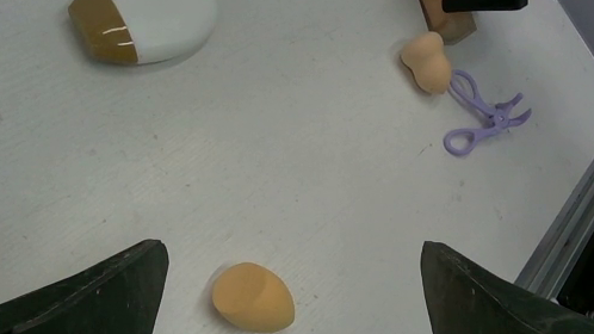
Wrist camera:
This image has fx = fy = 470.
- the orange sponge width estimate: 5 cm
